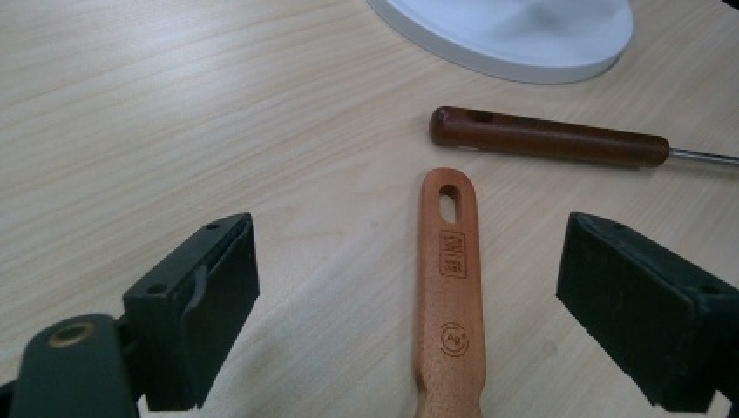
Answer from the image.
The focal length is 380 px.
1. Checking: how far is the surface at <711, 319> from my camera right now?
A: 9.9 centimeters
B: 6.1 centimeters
B
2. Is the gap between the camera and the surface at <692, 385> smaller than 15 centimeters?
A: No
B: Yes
B
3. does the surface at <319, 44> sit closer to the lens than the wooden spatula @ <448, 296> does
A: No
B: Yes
A
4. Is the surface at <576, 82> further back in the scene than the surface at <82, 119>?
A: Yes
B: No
A
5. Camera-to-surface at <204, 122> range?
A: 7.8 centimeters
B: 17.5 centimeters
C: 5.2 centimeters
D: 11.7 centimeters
B
